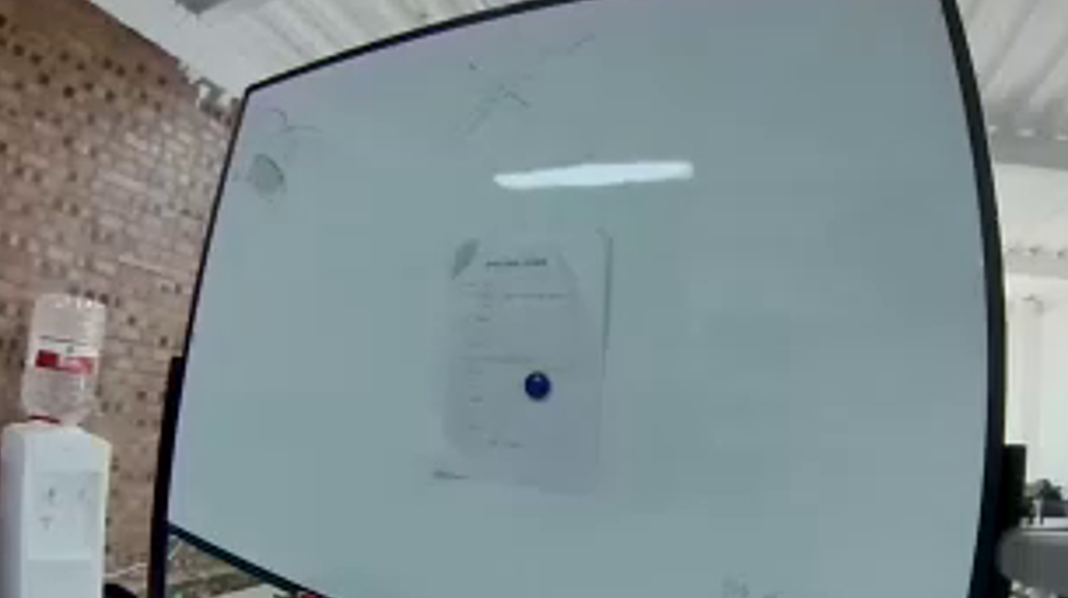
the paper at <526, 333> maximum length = 275mm
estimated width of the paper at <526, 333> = 187mm
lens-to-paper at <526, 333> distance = 590mm
